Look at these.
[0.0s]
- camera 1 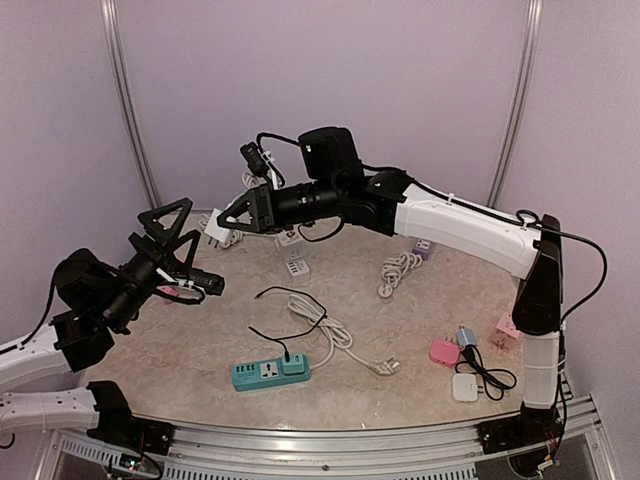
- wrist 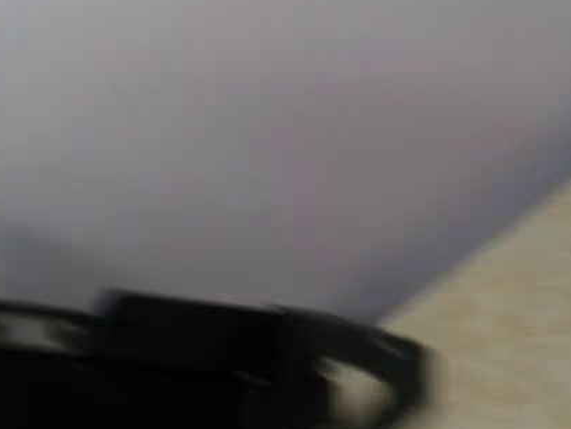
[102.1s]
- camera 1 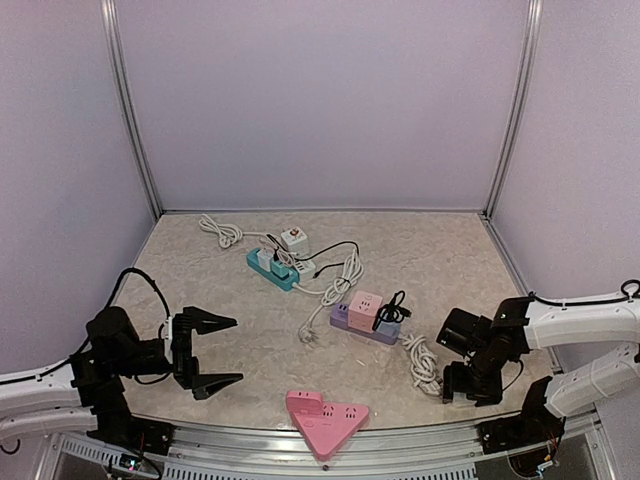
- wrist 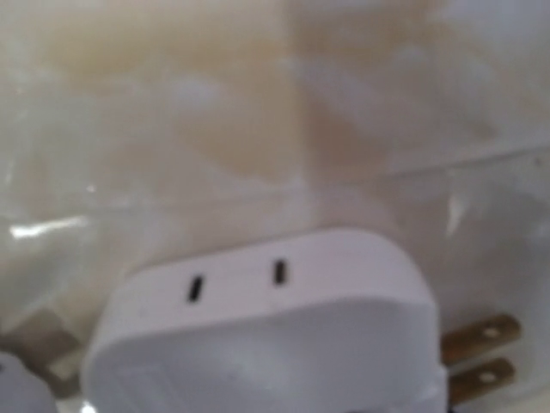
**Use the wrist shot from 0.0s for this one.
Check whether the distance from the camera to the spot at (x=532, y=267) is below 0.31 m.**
no

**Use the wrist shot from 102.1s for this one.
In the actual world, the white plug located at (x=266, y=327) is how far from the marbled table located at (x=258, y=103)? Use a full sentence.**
The 3D distance between the white plug located at (x=266, y=327) and the marbled table located at (x=258, y=103) comes to 0.030 m.

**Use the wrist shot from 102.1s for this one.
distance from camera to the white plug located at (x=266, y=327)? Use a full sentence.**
From the look of it, the white plug located at (x=266, y=327) is 0.057 m from the camera.

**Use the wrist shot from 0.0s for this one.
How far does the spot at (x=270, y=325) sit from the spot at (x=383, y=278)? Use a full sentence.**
Between the spot at (x=383, y=278) and the spot at (x=270, y=325), the distance is 0.468 m.

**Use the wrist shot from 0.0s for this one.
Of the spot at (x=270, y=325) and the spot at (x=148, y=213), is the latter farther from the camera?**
yes

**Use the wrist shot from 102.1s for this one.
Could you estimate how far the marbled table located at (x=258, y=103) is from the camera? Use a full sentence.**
The camera is separated from the marbled table located at (x=258, y=103) by 0.058 m.

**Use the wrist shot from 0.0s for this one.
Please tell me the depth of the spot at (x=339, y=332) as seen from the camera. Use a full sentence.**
The spot at (x=339, y=332) has a depth from the camera of 0.172 m.

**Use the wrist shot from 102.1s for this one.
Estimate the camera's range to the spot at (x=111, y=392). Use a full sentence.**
From the look of it, the spot at (x=111, y=392) is 0.062 m from the camera.

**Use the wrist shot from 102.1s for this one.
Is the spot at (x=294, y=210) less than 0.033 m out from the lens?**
no

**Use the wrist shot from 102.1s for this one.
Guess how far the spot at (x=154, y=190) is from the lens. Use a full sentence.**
The spot at (x=154, y=190) has a depth from the camera of 0.064 m.

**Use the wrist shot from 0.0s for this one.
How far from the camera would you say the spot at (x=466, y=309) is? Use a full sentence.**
Seen from the camera, the spot at (x=466, y=309) lies at a depth of 0.563 m.

